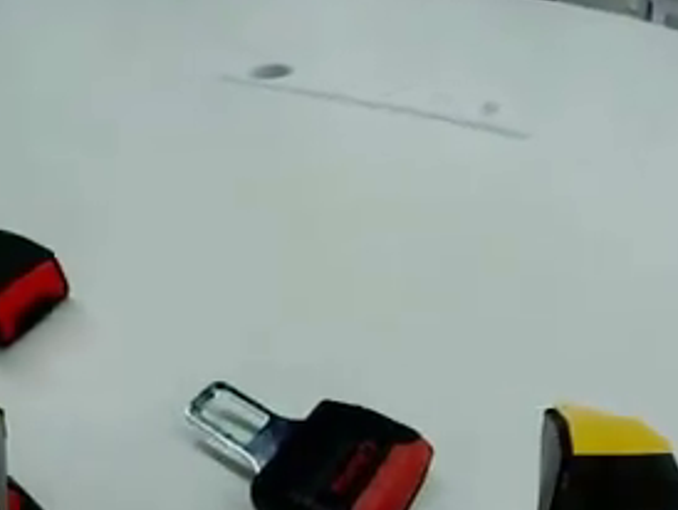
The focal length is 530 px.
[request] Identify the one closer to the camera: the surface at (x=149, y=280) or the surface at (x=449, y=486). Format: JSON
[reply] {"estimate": "surface at (x=449, y=486)"}
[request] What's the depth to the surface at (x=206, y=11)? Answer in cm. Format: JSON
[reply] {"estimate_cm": 74.0}
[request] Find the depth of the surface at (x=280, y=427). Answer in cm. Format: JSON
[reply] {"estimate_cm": 18.8}
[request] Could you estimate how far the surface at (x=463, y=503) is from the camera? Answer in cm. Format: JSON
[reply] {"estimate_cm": 17.8}
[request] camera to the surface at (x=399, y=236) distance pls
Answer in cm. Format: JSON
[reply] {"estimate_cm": 31.1}
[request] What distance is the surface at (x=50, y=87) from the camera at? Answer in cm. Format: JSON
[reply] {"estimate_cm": 49.7}
